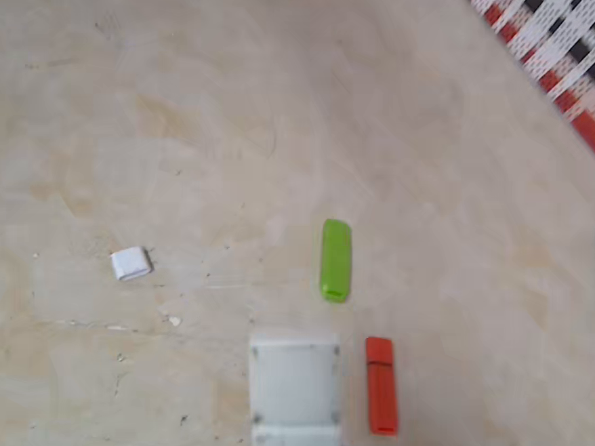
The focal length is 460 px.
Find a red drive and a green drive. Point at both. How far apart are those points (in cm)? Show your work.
Red drive: at (380, 386), depth ≈ 28.9 cm
Green drive: at (337, 261), depth ≈ 32.0 cm
Offset in the image plane ≈ 7.6 cm
Depth offset = 32.0 − 28.9 = 3.1 cm
Distance = √(offset in the image plane² + depth offset²) = √(7.6² + 3.1²) = 8.2 cm
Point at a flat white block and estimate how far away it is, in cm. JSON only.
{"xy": [296, 397], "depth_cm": 9.1}
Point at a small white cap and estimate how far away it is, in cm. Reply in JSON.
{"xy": [129, 264], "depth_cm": 27.7}
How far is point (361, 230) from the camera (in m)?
0.349
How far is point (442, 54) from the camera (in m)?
0.491
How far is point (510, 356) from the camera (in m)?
0.336
